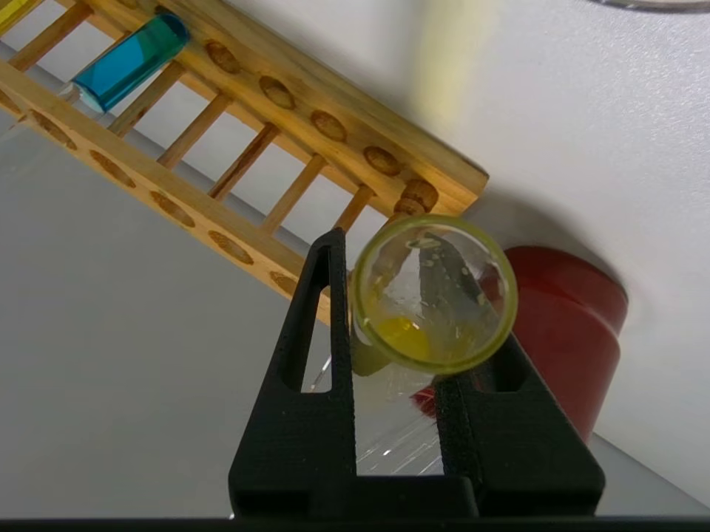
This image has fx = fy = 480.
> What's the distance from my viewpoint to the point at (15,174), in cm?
It's 38.6 cm away.
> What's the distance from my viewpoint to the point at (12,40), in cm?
It's 39.1 cm away.
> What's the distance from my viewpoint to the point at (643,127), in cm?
It's 15.4 cm away.
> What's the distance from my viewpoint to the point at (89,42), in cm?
It's 31.5 cm away.
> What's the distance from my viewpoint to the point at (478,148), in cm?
It's 20.2 cm away.
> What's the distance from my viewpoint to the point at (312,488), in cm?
It's 6.7 cm away.
